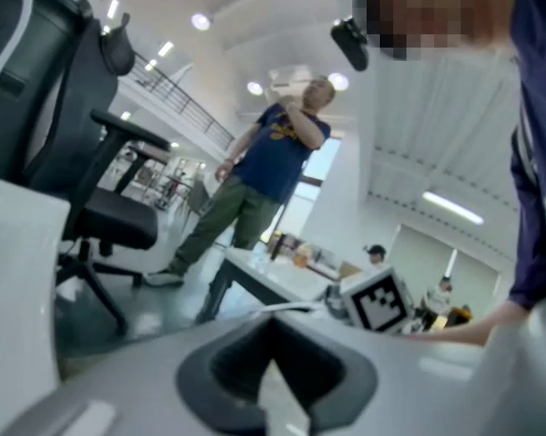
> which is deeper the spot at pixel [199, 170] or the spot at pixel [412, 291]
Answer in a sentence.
From the camera's viewpoint, the farther of the spot at pixel [199, 170] and the spot at pixel [412, 291] is the spot at pixel [199, 170].
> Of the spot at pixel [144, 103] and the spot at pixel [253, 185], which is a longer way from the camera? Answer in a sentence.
From the camera's viewpoint, the farther of the spot at pixel [144, 103] and the spot at pixel [253, 185] is the spot at pixel [144, 103].
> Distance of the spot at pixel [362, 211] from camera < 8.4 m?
yes
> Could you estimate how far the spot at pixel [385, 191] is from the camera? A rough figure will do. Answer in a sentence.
The distance between the lens and the spot at pixel [385, 191] is 3.4 m.
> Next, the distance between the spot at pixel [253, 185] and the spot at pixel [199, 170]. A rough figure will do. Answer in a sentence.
The straight-line distance between the spot at pixel [253, 185] and the spot at pixel [199, 170] is 5.7 m.
